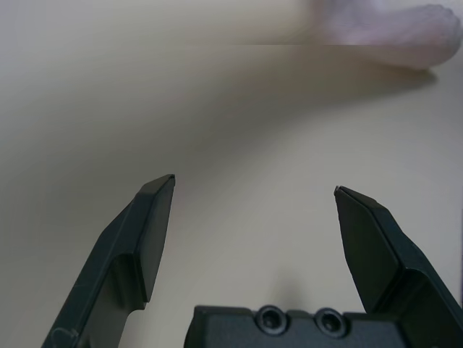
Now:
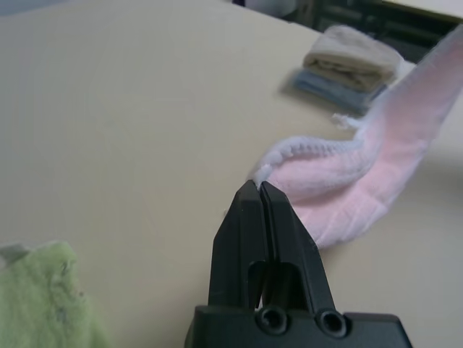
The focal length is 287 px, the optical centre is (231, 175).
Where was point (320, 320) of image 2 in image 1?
on the gripper
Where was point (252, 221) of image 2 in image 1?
on the gripper
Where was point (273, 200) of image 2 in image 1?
on the gripper
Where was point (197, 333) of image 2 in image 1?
on the gripper
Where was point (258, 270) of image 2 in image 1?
on the gripper
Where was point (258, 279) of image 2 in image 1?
on the gripper
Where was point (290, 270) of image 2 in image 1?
on the gripper
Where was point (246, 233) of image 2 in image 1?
on the gripper
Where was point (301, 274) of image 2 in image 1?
on the gripper
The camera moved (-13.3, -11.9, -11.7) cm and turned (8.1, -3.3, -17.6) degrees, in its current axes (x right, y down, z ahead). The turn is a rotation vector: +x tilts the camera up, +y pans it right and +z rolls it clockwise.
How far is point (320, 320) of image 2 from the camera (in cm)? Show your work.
Same point in image 1: it moves with the camera, so can't triangulate
Depth ≈ 6.2 cm
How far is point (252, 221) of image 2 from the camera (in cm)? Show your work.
Same point in image 1: it moves with the camera, so can't triangulate
Depth ≈ 9.8 cm
